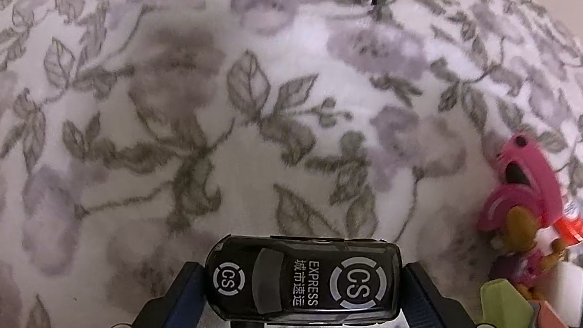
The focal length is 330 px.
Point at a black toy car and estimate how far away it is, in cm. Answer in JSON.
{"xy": [305, 283], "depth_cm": 10.0}
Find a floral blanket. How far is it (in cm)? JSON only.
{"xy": [116, 137], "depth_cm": 16.6}
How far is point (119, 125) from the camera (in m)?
0.168
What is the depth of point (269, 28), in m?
0.195
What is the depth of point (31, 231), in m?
0.140
